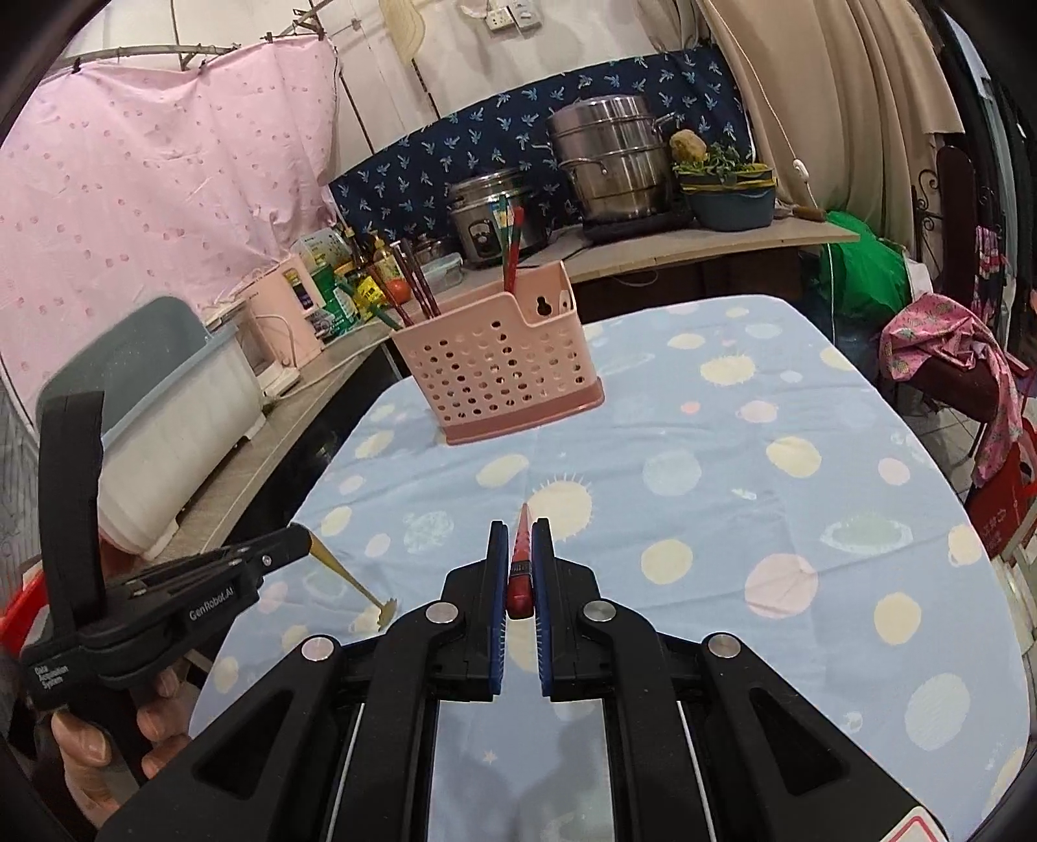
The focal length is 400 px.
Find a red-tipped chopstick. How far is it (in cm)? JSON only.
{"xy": [524, 589], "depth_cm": 10.1}
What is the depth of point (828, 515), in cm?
21.2
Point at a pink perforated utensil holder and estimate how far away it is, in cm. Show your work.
Location: (502, 363)
Edge pixels: (418, 384), (582, 330)
Apparent size = √((582 - 418)² + (384 - 330)²) = 173 px
Actual size ≈ 18.0 cm
Distance = focal length · actual size / apparent size = 400 · 18.0 / 173 = 41.6 cm
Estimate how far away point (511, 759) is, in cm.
17.2
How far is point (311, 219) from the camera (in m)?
1.121
